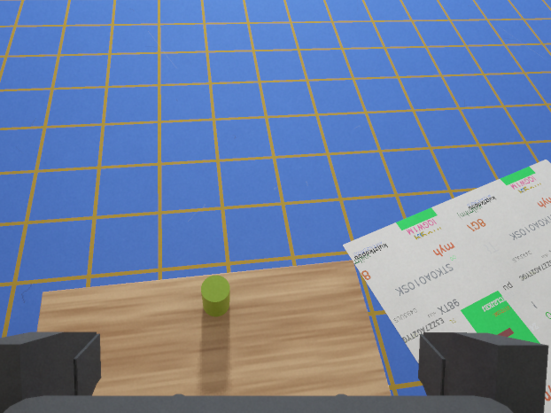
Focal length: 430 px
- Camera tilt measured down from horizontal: 56°
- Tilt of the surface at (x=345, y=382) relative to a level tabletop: 0°
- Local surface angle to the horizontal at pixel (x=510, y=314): 0°
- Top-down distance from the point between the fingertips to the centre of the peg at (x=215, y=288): 2 inches
